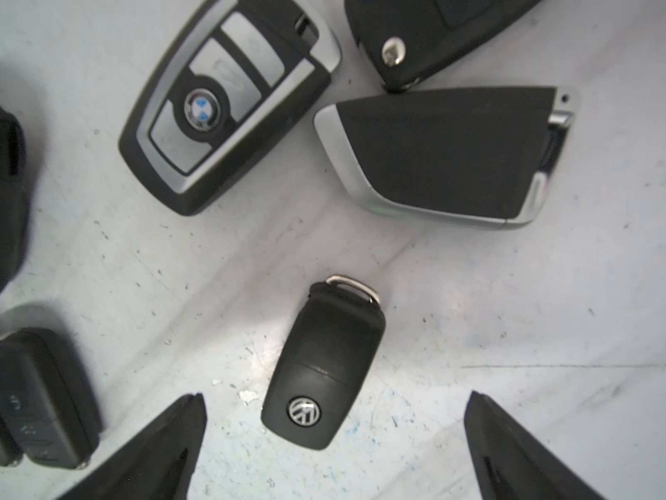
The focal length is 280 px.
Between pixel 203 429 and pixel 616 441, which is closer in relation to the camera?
pixel 203 429

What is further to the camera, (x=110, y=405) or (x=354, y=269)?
(x=110, y=405)

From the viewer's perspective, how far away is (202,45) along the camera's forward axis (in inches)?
3.29

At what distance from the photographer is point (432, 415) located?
0.123 meters

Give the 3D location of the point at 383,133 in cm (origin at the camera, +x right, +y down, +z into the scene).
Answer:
(1.6, -3.4, 8.8)

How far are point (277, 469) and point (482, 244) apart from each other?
135mm

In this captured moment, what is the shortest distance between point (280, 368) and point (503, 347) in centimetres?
9.0

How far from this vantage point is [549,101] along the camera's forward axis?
0.082 metres

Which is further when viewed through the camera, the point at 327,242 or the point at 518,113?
the point at 327,242

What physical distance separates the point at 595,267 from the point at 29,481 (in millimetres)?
292

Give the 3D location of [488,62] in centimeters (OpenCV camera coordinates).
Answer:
(5.2, -5.8, 9.2)

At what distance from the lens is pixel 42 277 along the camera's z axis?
0.412ft

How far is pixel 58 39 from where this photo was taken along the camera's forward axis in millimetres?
103

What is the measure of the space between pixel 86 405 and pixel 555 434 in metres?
0.213

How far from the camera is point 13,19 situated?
10.3 cm

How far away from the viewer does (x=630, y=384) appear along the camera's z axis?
0.365 ft

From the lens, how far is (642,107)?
0.091 meters
